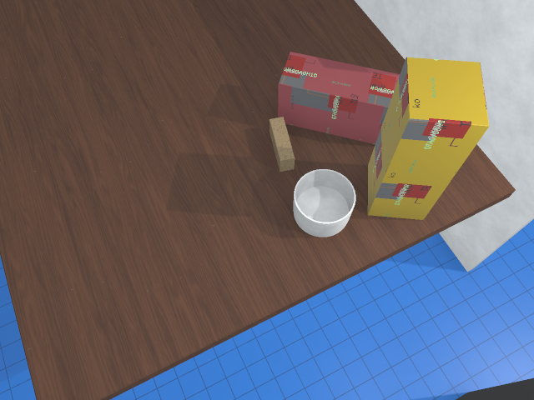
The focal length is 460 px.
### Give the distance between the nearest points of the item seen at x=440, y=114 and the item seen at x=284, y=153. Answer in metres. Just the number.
0.119

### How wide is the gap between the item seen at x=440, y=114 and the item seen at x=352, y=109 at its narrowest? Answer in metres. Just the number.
0.037

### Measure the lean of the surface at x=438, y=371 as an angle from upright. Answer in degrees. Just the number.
90

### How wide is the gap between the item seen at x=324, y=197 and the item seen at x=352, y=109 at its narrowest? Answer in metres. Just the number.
0.100

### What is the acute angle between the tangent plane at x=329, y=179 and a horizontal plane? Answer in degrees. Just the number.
89

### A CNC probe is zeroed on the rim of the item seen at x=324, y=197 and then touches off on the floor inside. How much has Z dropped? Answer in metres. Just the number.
0.047

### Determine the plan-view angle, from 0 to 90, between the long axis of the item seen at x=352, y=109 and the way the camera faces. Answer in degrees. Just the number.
72

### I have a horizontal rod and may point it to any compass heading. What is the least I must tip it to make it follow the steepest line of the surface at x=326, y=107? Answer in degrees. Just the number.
90

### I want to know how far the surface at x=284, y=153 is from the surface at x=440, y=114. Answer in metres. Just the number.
0.274

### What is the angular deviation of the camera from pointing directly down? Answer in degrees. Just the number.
27

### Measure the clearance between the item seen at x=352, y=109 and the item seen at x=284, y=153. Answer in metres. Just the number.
0.012

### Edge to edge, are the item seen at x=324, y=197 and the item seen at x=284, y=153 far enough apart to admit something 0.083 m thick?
no

